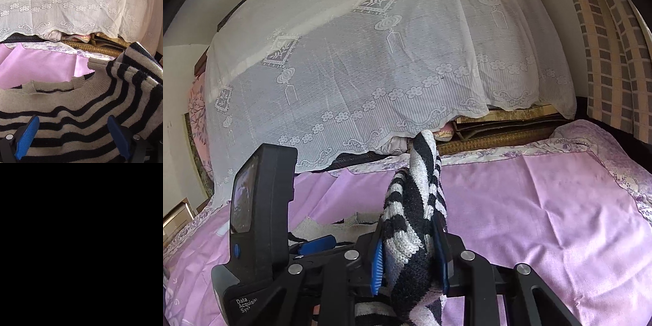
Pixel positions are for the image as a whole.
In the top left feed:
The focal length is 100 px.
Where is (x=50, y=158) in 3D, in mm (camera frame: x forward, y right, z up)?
(101, -40, -103)

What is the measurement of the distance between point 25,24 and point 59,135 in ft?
1.723

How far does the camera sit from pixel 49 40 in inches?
19.14

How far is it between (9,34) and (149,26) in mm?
877

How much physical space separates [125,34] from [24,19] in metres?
0.551

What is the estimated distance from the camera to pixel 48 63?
0.313m

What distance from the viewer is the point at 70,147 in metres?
0.116

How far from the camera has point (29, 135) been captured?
3.11 inches

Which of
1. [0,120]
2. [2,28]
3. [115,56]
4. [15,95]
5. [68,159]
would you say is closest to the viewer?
[68,159]

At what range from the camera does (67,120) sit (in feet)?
0.505

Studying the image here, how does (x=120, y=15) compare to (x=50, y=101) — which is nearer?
(x=50, y=101)

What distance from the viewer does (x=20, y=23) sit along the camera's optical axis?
0.385 metres

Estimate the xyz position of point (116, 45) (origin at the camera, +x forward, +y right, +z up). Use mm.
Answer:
(566, 216, 220)

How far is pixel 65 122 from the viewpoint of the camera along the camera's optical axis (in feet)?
0.495

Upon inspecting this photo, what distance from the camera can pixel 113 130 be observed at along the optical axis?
8.8 cm

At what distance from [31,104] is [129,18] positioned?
0.617 meters

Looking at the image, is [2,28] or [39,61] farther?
[2,28]
